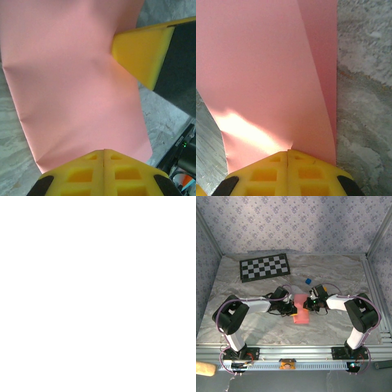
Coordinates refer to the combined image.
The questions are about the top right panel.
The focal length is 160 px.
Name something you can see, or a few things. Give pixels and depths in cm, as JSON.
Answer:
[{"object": "paper", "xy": [253, 73], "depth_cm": 9.2}]

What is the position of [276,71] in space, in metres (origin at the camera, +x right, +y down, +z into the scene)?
(-0.009, -0.014, 0.082)

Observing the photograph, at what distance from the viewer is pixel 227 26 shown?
0.306 ft

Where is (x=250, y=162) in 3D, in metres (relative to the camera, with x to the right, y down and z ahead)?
(-0.033, 0.049, 0.119)

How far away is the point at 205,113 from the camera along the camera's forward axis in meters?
0.150

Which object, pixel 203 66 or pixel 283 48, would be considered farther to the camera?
pixel 203 66

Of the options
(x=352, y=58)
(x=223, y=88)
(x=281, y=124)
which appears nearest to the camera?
(x=352, y=58)

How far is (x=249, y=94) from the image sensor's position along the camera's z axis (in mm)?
98

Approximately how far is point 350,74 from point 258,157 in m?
0.084

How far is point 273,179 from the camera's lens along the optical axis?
0.071 metres

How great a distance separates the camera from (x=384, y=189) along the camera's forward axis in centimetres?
6.7

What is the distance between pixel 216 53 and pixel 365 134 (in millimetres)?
104

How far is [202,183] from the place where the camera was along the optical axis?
0.205m

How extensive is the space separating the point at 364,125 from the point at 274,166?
0.042 metres

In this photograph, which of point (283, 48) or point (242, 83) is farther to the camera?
point (242, 83)

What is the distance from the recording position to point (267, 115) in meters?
0.094

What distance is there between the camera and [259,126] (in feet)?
0.332

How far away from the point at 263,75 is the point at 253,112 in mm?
27
